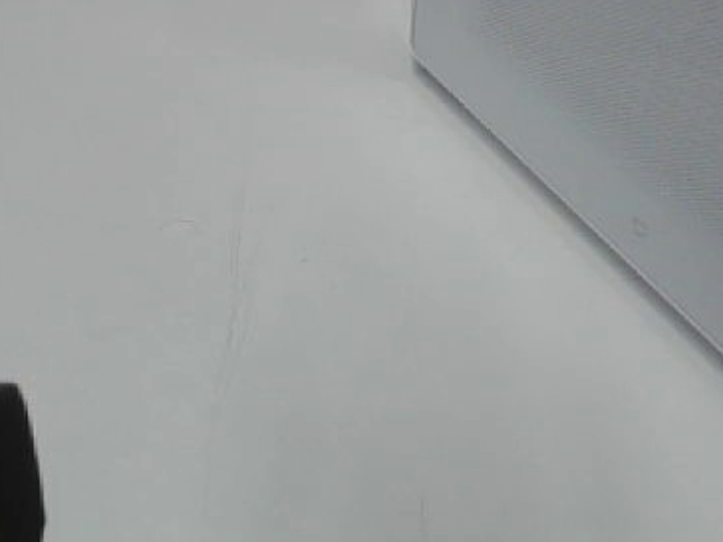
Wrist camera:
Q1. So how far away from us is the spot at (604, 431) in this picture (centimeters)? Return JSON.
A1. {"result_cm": 41}

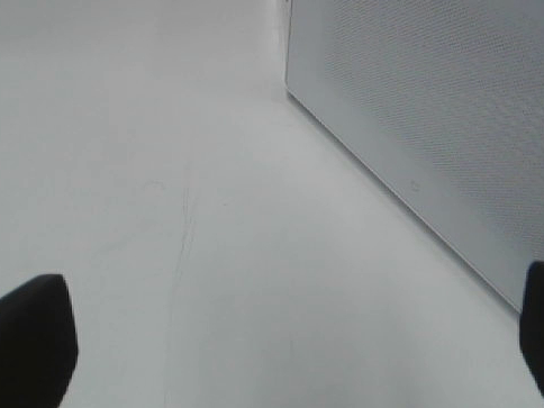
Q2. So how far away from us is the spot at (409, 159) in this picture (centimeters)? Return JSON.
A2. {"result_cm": 42}

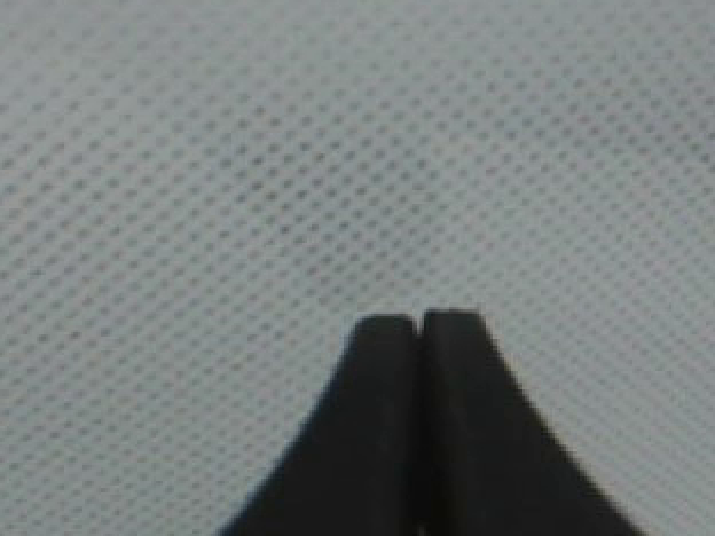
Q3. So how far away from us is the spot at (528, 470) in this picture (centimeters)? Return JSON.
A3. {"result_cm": 9}

